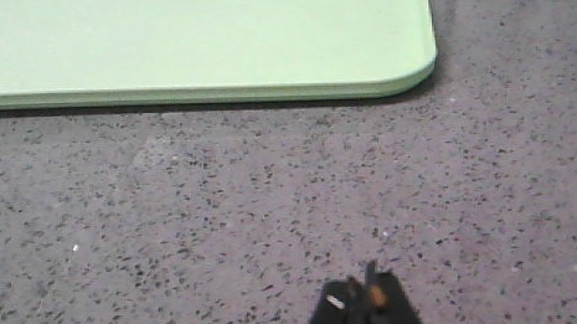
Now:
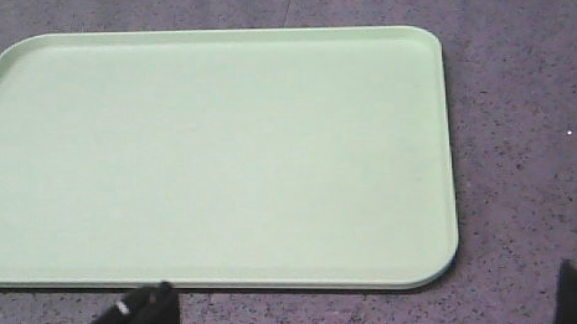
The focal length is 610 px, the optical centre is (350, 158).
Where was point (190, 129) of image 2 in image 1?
[157, 10]
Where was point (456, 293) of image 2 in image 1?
[434, 102]
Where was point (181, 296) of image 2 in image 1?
[130, 115]
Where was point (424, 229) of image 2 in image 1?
[401, 61]
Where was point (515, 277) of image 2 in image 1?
[500, 89]
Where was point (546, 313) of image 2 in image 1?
[535, 109]
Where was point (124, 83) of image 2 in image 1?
out of view
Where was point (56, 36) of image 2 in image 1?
out of view
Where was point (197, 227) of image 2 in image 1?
[155, 68]
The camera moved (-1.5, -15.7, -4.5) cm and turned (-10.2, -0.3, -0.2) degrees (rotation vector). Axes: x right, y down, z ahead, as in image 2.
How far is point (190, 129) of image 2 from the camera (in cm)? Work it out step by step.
Match in image 1: (157, 10)
Lens distortion: small
Without the rotation = (157, 10) rotated by (10.2, 0.3, 0.2) degrees = (149, -112)
Shift in y = -112 - 129 = -241 px
Pixels from centre = -112 - 158 = -270 px
Depth = (focal length * move down - pixels from centre * move ahead) / shift = (610 * (-15.7) - (-270) * (-4.5)) / (-241) = (-9577 - 1215) / (-241) = -10792 / (-241) = 44.8 cm
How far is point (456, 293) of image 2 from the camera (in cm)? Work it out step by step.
Match in image 1: (434, 102)
Lens distortion: small
Without the rotation = (434, 102) rotated by (10.2, 0.3, 0.2) degrees = (440, -10)
Shift in y = -10 - 293 = -303 px
Pixels from centre = -10 - 158 = -168 px
Depth = (focal length * move down - pixels from centre * move ahead) / shift = (610 * (-15.7) - (-168) * (-4.5)) / (-303) = (-9577 - 756) / (-303) = -10333 / (-303) = 34.1 cm
